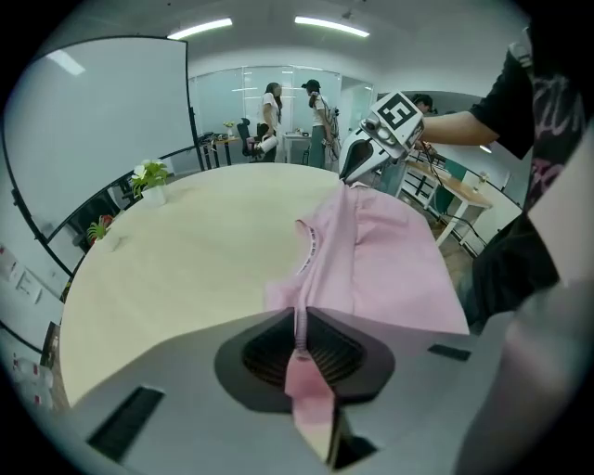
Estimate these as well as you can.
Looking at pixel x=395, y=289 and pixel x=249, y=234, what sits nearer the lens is pixel x=395, y=289.
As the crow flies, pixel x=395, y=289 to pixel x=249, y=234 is 253 millimetres.
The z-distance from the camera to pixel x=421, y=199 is 2004 millimetres.
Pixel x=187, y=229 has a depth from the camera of 258 millimetres.
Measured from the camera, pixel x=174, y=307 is 141 millimetres away.
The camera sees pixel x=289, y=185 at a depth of 427 millimetres.
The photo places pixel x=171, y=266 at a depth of 187 millimetres.
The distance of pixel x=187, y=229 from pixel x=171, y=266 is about 101 millimetres.
